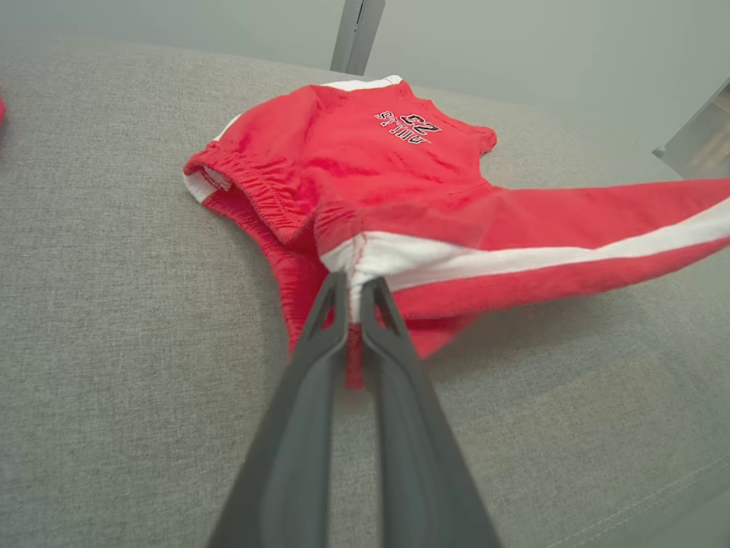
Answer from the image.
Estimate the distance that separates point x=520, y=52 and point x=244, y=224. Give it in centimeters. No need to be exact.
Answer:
85
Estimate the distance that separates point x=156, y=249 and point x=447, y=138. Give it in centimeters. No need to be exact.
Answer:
28
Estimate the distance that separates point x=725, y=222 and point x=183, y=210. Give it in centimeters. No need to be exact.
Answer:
29
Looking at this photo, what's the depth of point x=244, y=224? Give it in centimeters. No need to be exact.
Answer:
21
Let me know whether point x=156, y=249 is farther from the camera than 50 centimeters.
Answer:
nope
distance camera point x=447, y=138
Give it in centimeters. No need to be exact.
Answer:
36
